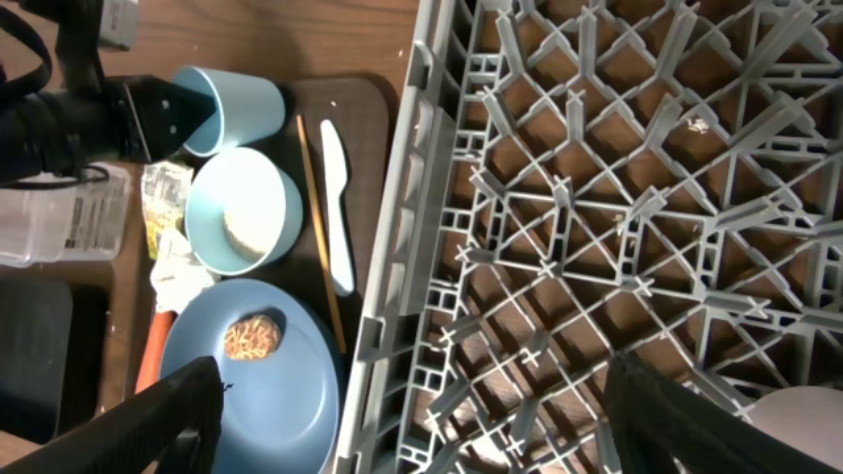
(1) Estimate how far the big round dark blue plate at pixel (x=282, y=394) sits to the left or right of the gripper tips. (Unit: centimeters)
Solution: Centering the tool tip on the big round dark blue plate at pixel (x=282, y=394) calls for a sideways translation of 13.3 centimeters to the left.
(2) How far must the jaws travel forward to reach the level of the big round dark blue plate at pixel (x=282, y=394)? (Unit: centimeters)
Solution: Depth-wise, along the approach, the big round dark blue plate at pixel (x=282, y=394) lies in front of the fingers by 24.1 centimeters.
